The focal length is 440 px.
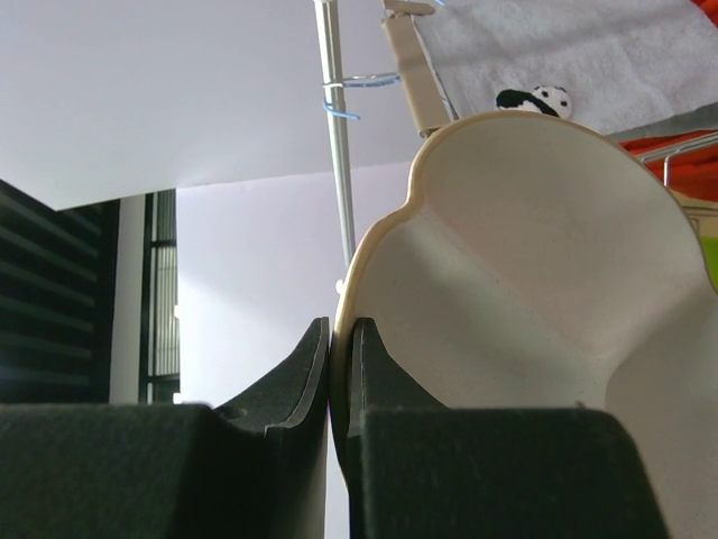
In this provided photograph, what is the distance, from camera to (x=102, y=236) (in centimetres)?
280.7

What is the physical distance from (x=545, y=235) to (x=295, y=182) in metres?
0.851

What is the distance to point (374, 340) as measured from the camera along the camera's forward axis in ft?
0.394

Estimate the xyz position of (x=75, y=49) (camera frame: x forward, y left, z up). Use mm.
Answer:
(594, 391, 303)

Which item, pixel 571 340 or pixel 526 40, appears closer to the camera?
pixel 571 340

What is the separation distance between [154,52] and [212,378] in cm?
59.5

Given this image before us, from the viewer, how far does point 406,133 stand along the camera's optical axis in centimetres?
90.5

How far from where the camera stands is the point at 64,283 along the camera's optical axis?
2.387m

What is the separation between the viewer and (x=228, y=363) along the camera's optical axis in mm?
899

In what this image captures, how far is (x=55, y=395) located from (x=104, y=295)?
711mm

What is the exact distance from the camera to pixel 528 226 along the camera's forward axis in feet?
0.675

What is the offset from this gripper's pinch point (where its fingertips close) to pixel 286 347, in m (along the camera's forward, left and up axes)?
(0.756, 0.149, -0.136)

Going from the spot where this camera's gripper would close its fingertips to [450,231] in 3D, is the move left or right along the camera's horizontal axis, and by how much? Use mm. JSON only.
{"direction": "right", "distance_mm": 43}

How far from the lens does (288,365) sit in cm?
10.1

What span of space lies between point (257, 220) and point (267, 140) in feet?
0.626

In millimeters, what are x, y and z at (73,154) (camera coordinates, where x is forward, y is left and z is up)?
(812, 538, 219)

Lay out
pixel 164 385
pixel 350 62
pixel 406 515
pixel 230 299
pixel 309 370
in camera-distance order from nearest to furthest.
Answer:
pixel 406 515
pixel 309 370
pixel 350 62
pixel 230 299
pixel 164 385

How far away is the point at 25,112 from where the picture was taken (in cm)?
69.4

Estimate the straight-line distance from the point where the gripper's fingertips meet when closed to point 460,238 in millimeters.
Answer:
72

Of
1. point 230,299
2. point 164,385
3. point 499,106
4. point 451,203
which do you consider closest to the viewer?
point 451,203

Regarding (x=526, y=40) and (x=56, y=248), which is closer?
(x=526, y=40)

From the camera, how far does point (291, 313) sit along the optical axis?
3.028ft

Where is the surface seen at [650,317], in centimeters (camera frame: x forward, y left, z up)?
(20.9, -13.8, -2.2)

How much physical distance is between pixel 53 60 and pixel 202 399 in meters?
0.625

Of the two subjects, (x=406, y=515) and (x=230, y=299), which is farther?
(x=230, y=299)

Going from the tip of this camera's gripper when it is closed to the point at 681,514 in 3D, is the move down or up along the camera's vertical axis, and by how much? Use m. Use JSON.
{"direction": "down", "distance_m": 0.083}

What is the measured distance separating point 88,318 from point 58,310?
256 millimetres
